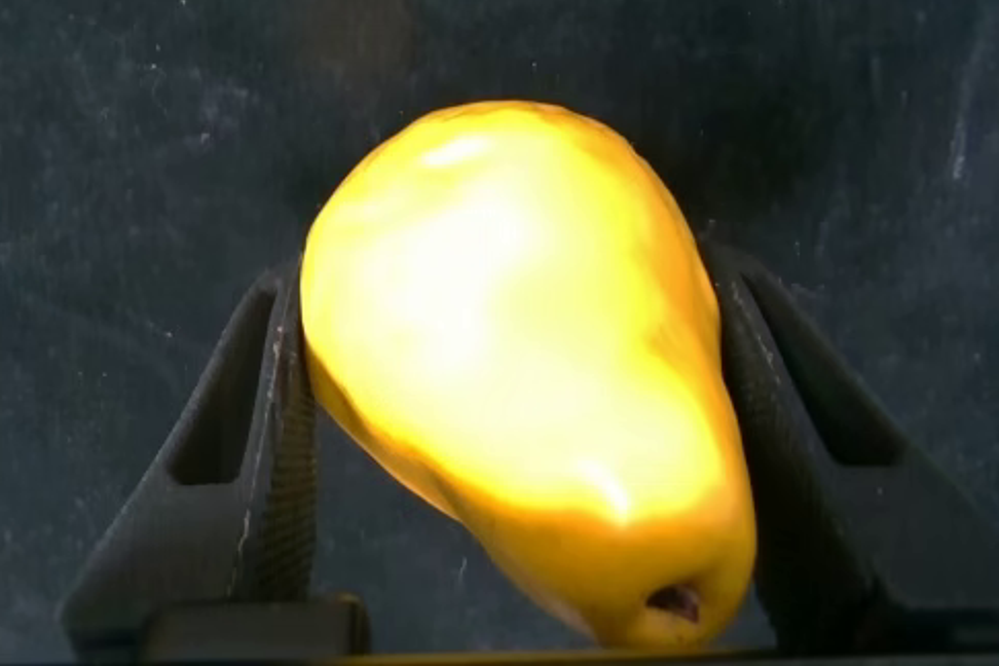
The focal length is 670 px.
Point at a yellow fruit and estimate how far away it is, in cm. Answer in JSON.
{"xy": [510, 307], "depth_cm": 8.2}
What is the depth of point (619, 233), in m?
0.086
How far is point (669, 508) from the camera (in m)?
0.070
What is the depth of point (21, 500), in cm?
15.5
